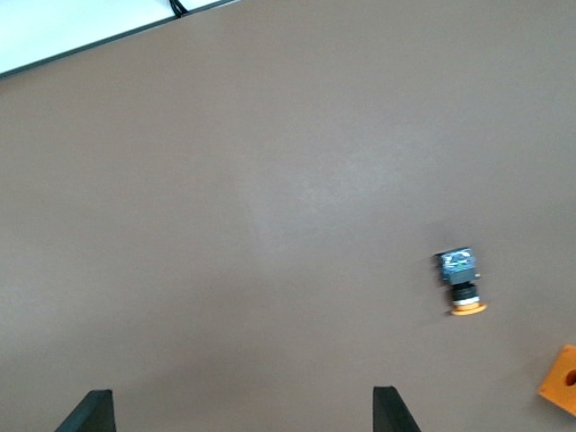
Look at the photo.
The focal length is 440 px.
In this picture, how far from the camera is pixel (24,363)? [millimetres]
Approx. 533 millimetres.
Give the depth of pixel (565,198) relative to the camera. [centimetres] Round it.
Approx. 56 centimetres.
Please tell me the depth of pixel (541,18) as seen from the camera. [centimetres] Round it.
Approx. 57 centimetres.
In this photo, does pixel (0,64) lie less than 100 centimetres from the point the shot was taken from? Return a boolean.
True
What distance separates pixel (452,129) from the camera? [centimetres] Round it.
Approx. 56 centimetres.
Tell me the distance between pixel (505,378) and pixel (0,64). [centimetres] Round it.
Approx. 75 centimetres.
